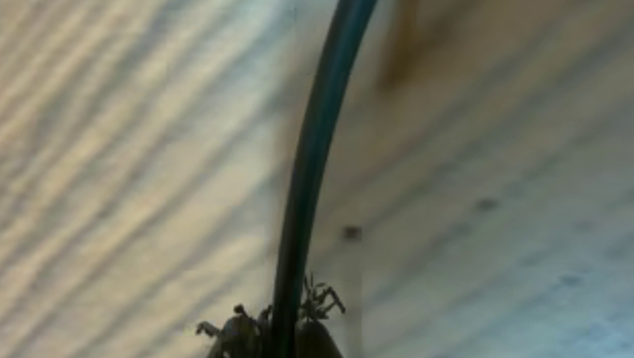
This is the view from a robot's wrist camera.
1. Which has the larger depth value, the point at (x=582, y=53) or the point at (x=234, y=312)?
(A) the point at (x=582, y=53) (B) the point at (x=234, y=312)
B
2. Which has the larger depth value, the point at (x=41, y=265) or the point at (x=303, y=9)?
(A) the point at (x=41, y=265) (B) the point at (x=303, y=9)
A
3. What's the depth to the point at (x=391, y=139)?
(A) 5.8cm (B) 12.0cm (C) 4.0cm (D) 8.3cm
B
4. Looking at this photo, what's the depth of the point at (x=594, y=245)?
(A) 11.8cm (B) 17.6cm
A
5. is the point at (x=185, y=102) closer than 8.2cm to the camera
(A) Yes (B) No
B
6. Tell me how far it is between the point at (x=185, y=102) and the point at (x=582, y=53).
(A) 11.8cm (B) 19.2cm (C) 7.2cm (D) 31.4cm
C
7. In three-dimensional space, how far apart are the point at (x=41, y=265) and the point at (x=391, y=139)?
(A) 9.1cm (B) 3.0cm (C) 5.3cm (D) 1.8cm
A
